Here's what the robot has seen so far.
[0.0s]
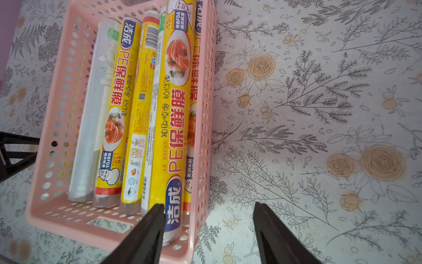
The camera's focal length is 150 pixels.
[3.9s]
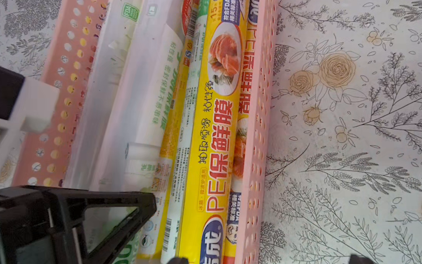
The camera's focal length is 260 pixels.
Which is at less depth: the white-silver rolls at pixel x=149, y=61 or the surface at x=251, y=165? the surface at x=251, y=165
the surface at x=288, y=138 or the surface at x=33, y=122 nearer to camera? the surface at x=33, y=122
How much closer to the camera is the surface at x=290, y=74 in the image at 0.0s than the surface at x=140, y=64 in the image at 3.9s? 0.058 m
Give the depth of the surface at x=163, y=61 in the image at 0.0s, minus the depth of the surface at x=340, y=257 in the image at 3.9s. -0.038 m
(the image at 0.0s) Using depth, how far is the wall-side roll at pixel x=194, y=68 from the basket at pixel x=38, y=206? approximately 0.298 m
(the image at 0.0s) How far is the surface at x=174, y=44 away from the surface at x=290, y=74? approximately 0.166 m
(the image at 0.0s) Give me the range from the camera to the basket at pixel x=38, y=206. approximately 0.219 m
